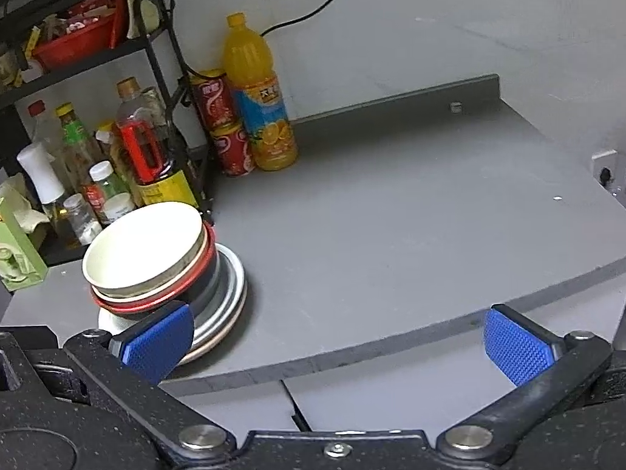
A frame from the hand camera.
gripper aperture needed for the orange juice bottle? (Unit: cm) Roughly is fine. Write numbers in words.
Eight centimetres.
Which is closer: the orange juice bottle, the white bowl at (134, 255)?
The white bowl.
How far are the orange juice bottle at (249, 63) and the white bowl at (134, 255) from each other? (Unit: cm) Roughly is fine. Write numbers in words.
Thirty-six centimetres.
